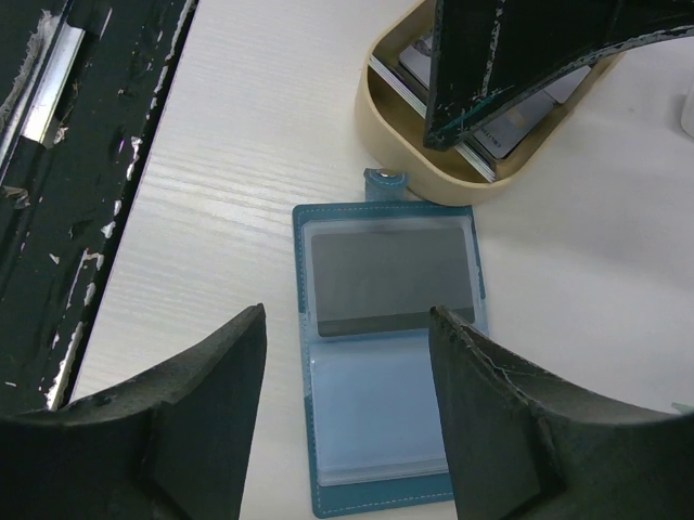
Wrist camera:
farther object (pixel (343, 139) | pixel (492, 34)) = pixel (343, 139)
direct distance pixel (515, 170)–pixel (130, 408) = 8.9 in
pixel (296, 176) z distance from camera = 10.4 in
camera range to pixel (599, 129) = 11.7 in
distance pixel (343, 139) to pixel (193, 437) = 8.5 in
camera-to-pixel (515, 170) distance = 9.7 in
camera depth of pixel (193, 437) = 3.2 in
